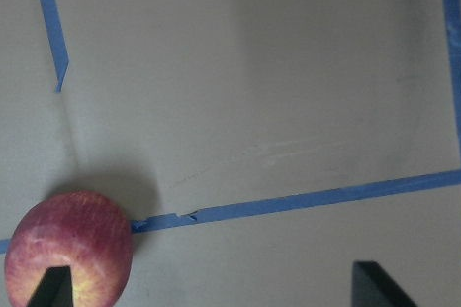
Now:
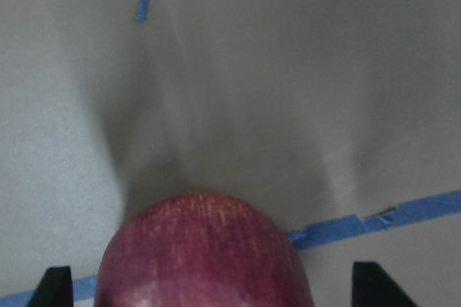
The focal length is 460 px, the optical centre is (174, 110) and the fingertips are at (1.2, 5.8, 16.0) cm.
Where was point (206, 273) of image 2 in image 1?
[60, 223]
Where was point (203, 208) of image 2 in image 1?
[77, 197]
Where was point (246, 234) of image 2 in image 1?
[92, 210]
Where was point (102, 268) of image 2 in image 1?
[18, 223]
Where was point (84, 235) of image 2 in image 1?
[19, 210]
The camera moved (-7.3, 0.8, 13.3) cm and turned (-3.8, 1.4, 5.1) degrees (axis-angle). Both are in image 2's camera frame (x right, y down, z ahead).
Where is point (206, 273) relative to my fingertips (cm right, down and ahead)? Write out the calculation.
Same point in image 1: (60, 223)
Lens distortion: small
With the camera's turn undone = (60, 223) rotated by (3.8, -1.4, -5.1) degrees = (59, 202)
Disparity in x = 59 - 206 = -147 px
Pixels from centre = 59 - 174 = -115 px
Depth = (focal length × move right - pixels from centre × move ahead) / disparity = (460 × (-7.3) - (-115) × 13.3) / (-147) = (-3358 - (-1529.5)) / (-147) = -1828.5 / (-147) = 12.4 cm
Right of the camera = (x - centre x) × depth / focal length = (206 - 174) × 12.4 / 460 = 0.9 cm
Down from the camera = (y - centre y) × depth / focal length = (273 - 110) × 12.4 / 460 = 4.4 cm
Offset = (right, down, depth) - fingertips = (0.9, 4.4, 12.4) - (1.2, 5.8, 16.0) = (-0.3, -1.4, -3.6) cm
Between the fingers? maybe
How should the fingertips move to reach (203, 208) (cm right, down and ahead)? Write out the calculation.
Same point in image 1: (77, 197)
Lens distortion: small
With the camera's turn undone = (77, 197) rotated by (3.8, -1.4, -5.1) degrees = (73, 175)
Disparity in x = 73 - 203 = -130 px
Pixels from centre = 73 - 174 = -101 px
Depth = (focal length × move right - pixels from centre × move ahead) / disparity = (460 × (-7.3) - (-101) × 13.3) / (-130) = (-3358 - (-1343.3)) / (-130) = -2014.7 / (-130) = 15.5 cm
Right of the camera = (x - centre x) × depth / focal length = (203 - 174) × 15.5 / 460 = 1.0 cm
Down from the camera = (y - centre y) × depth / focal length = (208 - 110) × 15.5 / 460 = 3.3 cm
Offset = (right, down, depth) - fingertips = (1.0, 3.3, 15.5) - (1.2, 5.8, 16.0) = (-0.2, -2.5, -0.5) cm
Between the fingers? no
